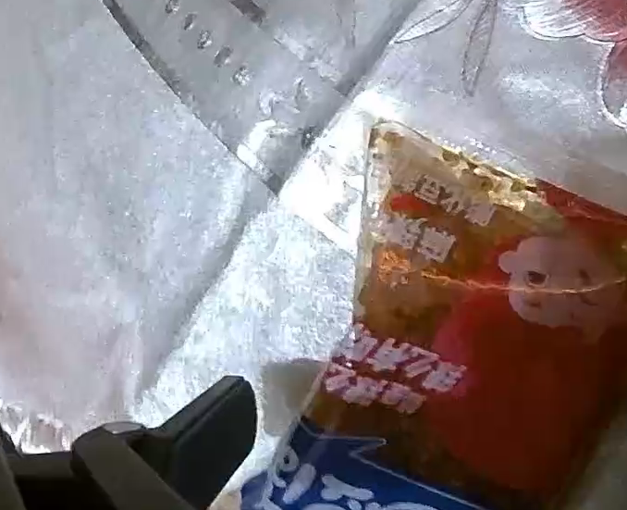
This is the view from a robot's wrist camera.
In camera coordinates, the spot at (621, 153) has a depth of 14.4 cm.
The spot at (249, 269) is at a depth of 18.3 cm.
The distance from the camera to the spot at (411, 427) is 13.7 cm.
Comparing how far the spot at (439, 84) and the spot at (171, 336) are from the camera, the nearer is the spot at (439, 84).
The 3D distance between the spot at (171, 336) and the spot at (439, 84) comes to 10.0 cm.
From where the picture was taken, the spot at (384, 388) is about 13.9 cm away.
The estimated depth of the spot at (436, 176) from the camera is 14.9 cm.
